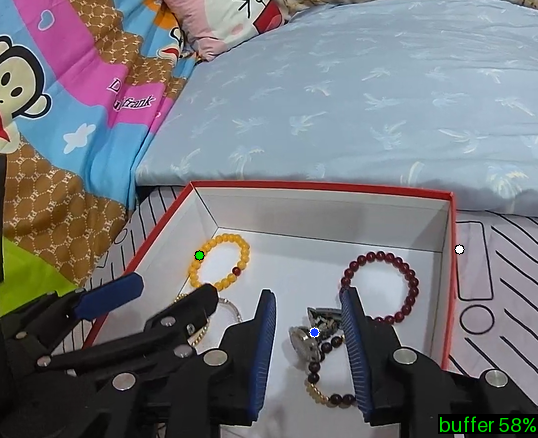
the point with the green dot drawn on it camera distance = 0.297 meters.
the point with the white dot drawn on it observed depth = 0.210 meters.
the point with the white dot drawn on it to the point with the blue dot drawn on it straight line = 0.134 meters.
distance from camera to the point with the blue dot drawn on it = 0.195 meters.
